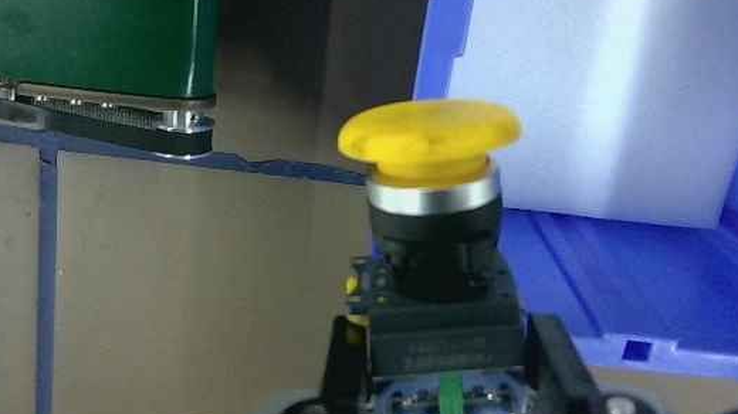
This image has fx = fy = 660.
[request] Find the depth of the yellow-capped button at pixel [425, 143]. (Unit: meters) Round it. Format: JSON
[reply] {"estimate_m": 0.14}
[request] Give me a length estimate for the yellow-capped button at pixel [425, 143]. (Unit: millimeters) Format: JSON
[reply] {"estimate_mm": 39}
